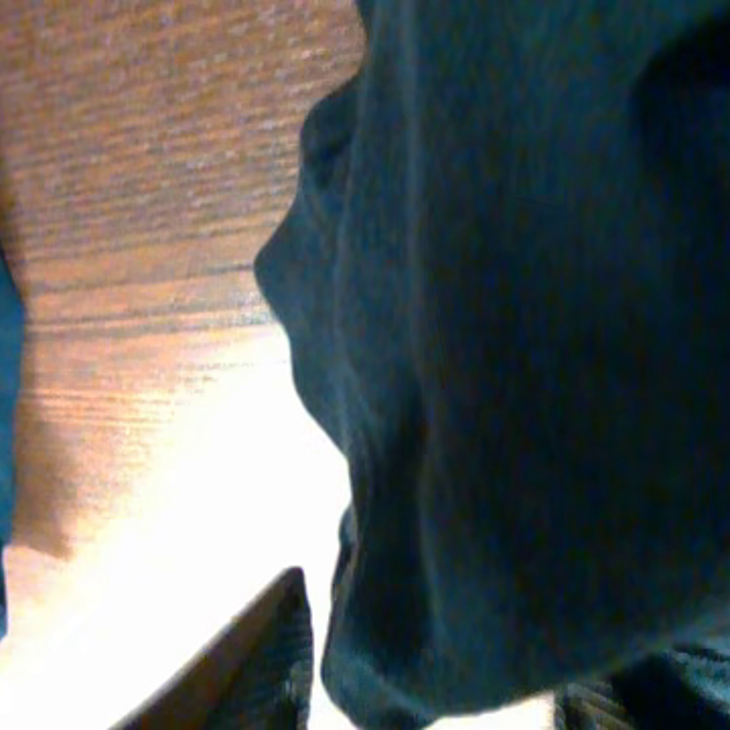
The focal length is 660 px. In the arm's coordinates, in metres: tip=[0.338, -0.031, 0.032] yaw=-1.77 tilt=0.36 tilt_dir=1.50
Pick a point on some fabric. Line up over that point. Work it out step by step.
Fabric: at (670, 260)
Where the gripper would land: (429, 599)
Error right in the picture ≈ 0.024 m
Error up in the picture ≈ 0.050 m
Picture right, in the arm's axes = (cos(yaw), sin(yaw)) = (cos(-1.77), sin(-1.77)) = (-0.198, -0.980)
Picture up, in the arm's axes = (-sin(yaw), cos(yaw)) = (0.980, -0.198)
Move = error right · picture right + error up · picture up = 0.024 · (-0.198, -0.980) + 0.050 · (0.980, -0.198) = (0.044, -0.033) m
Target = tip + move = (0.338, -0.031) + (0.044, -0.033) = (0.382, -0.064) m
Distance to move = √(0.044² + (-0.033)²) = 0.055 m
Lined up before moving (within 0.02 m)? 0.055 ≥ 0.02, so no
